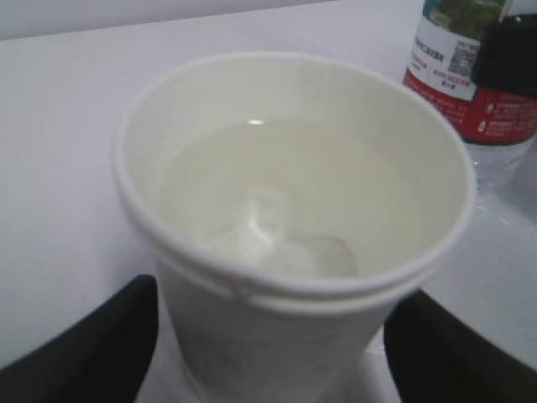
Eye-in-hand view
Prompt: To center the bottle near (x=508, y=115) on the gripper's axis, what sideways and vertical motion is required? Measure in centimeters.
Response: Right: 10.5 centimeters / up: 3.6 centimeters

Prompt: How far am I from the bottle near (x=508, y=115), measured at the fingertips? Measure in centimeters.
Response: Approximately 14.1 centimeters

